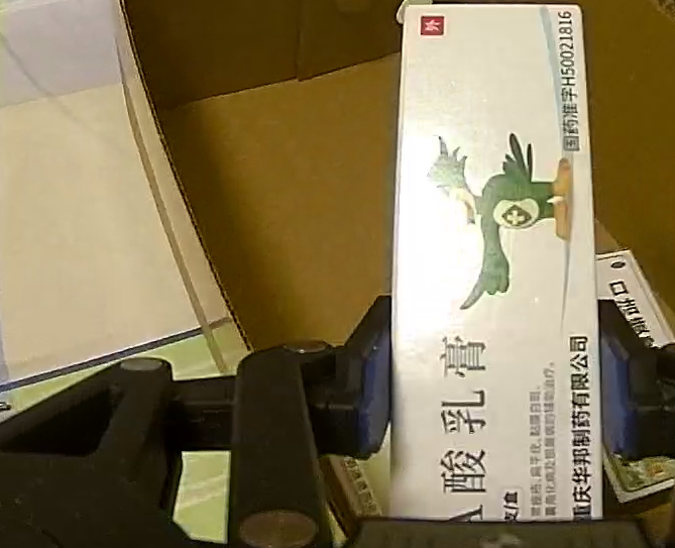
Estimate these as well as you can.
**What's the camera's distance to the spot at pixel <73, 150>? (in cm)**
39.2

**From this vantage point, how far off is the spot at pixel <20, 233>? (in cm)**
35.9

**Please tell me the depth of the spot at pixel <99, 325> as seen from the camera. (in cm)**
33.6

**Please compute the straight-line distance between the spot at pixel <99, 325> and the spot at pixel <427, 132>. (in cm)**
23.8

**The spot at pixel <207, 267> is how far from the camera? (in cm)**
20.2

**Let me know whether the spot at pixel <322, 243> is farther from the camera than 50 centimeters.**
Nope

